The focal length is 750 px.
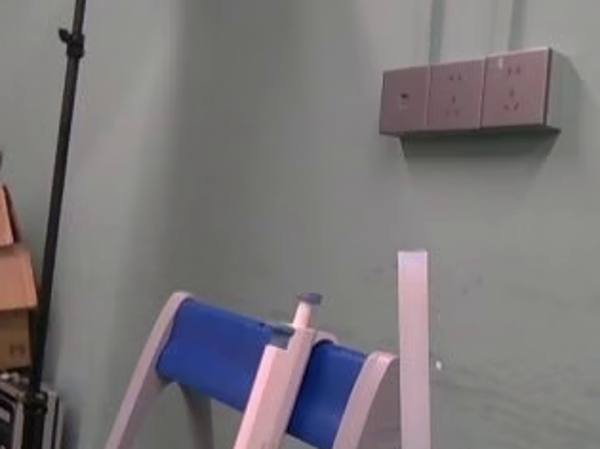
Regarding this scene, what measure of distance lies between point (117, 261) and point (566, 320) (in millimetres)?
1095

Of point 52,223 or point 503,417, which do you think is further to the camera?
point 52,223

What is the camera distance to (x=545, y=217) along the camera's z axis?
82.0 centimetres

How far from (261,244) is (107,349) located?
1.937ft

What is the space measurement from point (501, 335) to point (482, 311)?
3.9 cm

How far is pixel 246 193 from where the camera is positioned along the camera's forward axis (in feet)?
4.231

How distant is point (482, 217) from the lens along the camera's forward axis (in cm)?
88.8

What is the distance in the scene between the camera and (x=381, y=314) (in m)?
1.009

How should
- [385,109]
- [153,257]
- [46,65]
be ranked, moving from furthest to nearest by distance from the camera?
[46,65] → [153,257] → [385,109]

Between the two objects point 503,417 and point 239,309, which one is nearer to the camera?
point 503,417

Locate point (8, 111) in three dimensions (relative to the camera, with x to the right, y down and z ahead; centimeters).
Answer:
(-86.6, -34.0, 232.4)

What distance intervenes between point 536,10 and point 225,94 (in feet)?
2.154

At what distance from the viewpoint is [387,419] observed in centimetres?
47.9

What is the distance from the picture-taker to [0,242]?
1.846 meters

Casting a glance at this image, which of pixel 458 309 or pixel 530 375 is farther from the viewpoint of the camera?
pixel 458 309

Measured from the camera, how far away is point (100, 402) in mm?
1659

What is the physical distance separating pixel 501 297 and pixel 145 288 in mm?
871

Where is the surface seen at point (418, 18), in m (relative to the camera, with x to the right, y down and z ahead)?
(0.161, -0.281, 1.005)

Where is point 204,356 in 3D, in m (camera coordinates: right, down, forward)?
(-0.079, 0.111, 0.644)

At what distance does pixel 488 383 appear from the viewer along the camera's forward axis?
86.2 centimetres

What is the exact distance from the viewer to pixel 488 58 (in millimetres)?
857

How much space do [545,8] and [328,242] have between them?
0.454m

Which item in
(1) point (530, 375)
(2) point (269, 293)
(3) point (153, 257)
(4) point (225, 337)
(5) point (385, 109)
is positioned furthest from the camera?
(3) point (153, 257)
